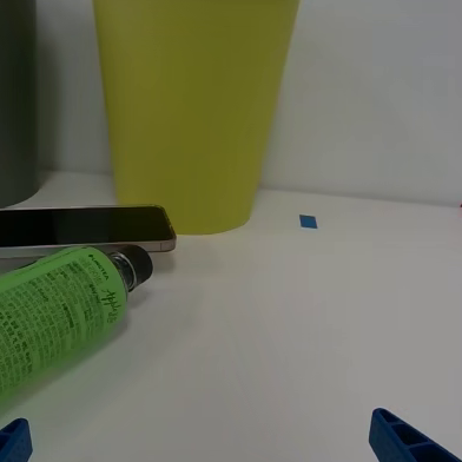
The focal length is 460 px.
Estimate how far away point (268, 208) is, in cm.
57.1
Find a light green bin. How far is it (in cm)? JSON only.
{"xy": [192, 105], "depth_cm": 41.2}
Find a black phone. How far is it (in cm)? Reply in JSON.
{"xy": [72, 230], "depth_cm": 38.9}
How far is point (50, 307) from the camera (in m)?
0.27
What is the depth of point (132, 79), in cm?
41.1
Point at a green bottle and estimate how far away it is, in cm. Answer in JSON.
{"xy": [20, 328], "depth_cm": 25.0}
